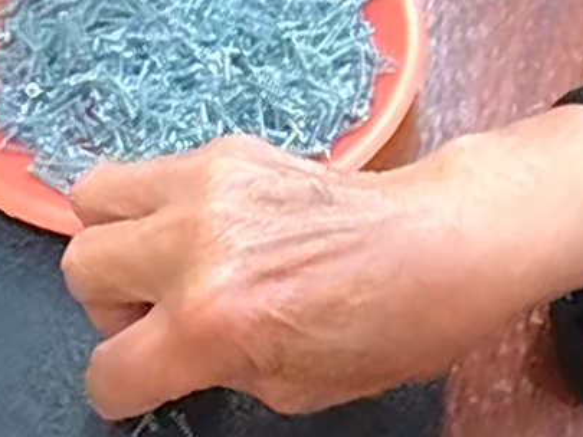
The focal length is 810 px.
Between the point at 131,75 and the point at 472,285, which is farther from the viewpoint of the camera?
the point at 131,75

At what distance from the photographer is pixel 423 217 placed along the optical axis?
205 millimetres

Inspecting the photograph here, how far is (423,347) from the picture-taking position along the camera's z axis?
19.9 centimetres

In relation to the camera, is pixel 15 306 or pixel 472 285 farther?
pixel 15 306

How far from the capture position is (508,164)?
215 mm

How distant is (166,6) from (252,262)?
18.0 centimetres

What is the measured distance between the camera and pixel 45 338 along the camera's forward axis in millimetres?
274

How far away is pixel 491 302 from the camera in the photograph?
0.658 feet

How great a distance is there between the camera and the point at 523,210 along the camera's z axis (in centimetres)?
20.6

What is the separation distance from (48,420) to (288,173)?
0.379 ft

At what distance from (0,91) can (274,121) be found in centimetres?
10.9

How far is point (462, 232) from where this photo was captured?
20.3 cm

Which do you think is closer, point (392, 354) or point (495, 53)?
point (392, 354)

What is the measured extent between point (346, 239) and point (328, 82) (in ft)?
0.403

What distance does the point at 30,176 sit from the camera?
29.8 cm

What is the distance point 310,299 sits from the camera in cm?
19.2

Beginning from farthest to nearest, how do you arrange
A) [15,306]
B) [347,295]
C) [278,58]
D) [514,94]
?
[514,94]
[278,58]
[15,306]
[347,295]

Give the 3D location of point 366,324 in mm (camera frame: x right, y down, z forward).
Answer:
(18, 26, 195)

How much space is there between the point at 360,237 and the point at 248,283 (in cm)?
3.2

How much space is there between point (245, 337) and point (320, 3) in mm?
180

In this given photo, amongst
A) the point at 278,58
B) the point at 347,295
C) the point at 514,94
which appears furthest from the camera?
the point at 514,94

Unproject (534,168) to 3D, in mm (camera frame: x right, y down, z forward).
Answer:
(65, -13, 213)

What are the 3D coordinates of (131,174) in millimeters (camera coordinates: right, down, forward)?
(-43, -12, 221)
